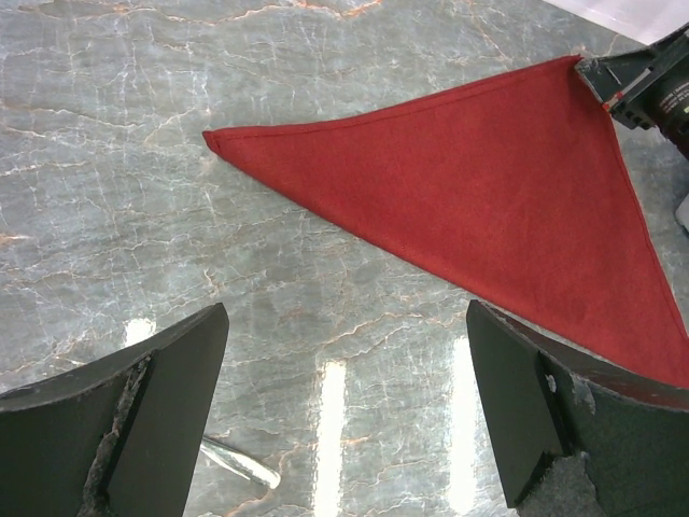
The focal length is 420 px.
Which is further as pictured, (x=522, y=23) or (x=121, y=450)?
(x=522, y=23)

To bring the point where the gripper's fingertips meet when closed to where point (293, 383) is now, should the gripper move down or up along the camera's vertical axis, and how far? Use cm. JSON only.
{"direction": "down", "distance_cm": 8.8}

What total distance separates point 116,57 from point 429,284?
13.35 inches

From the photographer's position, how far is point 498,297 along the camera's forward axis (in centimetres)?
44.2

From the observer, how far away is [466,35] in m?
0.473

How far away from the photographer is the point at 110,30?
1.126ft

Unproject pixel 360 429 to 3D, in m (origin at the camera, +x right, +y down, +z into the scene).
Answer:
(0.009, 0.152, 0.378)

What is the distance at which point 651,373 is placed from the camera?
50.7 centimetres

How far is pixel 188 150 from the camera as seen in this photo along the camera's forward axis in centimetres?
35.4

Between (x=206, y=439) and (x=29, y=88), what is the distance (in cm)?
30.3

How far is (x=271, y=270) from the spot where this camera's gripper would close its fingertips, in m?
0.228

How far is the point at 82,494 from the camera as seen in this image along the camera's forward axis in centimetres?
7.1

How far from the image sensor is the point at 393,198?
1.354 feet

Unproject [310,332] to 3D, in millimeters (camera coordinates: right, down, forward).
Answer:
(-35, 64, 372)

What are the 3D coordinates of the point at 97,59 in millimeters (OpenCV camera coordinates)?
(-205, -162, 337)

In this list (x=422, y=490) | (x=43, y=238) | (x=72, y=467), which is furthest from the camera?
(x=422, y=490)

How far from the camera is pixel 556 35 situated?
524mm

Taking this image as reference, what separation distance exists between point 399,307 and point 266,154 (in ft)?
0.612

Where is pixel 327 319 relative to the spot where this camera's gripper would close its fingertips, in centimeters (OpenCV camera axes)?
(-1.9, 3.5, 23.0)

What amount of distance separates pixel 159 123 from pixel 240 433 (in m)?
0.265

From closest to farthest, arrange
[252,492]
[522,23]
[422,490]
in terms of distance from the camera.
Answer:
[252,492], [422,490], [522,23]

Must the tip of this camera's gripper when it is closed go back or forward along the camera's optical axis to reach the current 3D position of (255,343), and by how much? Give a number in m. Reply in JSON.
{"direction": "forward", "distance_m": 0.206}

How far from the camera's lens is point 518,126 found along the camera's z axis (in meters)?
0.481

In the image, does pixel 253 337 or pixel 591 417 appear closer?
pixel 591 417

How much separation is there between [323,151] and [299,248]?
0.094m

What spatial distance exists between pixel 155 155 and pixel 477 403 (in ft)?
1.236
